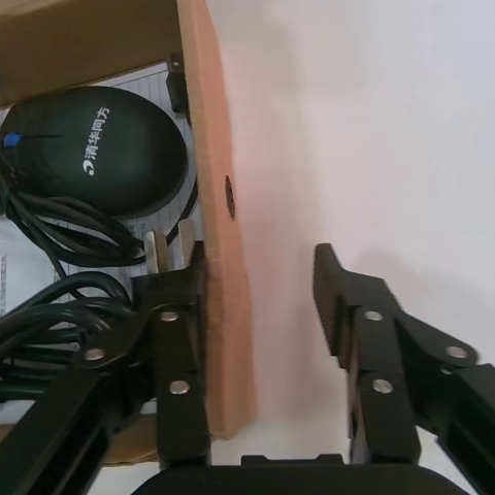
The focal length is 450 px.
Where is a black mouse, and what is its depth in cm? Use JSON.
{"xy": [91, 141], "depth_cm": 18.6}
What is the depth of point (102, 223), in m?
0.19
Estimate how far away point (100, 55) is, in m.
0.21
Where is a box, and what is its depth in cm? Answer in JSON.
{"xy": [57, 43], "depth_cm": 19.9}
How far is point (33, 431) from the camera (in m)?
0.08
